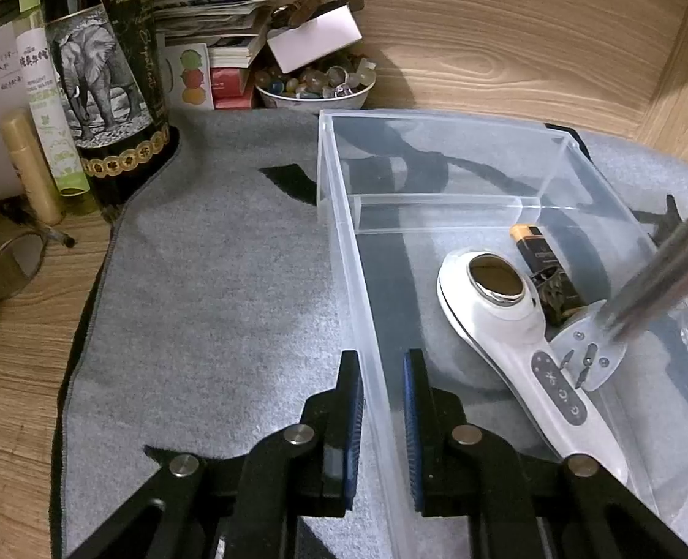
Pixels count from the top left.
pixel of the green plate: Not found
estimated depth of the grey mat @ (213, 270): 212 mm
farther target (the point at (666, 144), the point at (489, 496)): The point at (666, 144)
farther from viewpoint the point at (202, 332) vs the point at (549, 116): The point at (549, 116)
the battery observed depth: 219 mm
